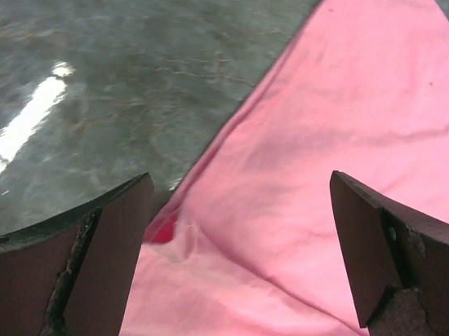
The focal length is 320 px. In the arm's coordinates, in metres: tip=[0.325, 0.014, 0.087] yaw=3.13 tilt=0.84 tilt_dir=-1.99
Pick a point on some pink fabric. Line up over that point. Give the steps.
Pink fabric: at (374, 95)
Going straight down, the gripper lands at: (195, 155)
Offset right in the picture ≈ 0.154 m
Offset up in the picture ≈ 0.041 m
Picture right, in the arm's axes = (cos(yaw), sin(yaw)) = (cos(3.13), sin(3.13)) = (-1.000, 0.012)
Picture up, in the arm's axes = (-sin(yaw), cos(yaw)) = (-0.012, -1.000)
Move = offset right * picture right + offset up * picture up = 0.154 * (-1.000, 0.012) + 0.041 * (-0.012, -1.000) = (-0.154, -0.039) m
Target = tip + move = (0.325, 0.014) + (-0.154, -0.039) = (0.171, -0.025) m
Distance to move = sqrt((-0.154)^2 + (-0.039)^2) = 0.159 m
Lined up already (within 0.02 m)? 0.159 >= 0.02, so no
